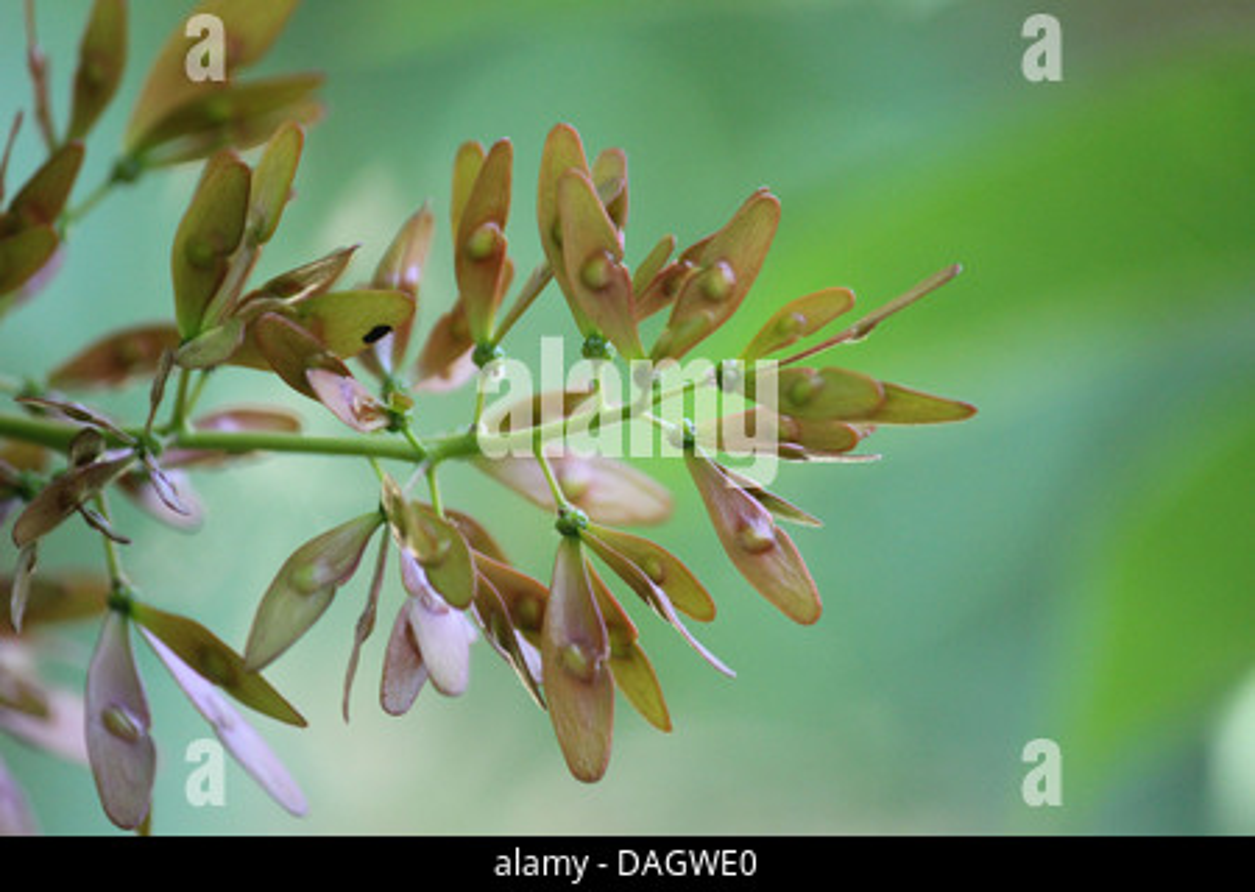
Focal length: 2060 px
Q: how big is the seed pod at pixel 578,667 lengthwise
Tell me briefly.
A: That's around 4 centimeters.
Q: Find the depth of the seed pod at pixel 578,667. Tell me briefly.
A: It's about 32 centimeters away.
Q: Is the seed pod at pixel 578,667 more than 2 centimeters wide, edge to edge? Return a boolean.
A: false
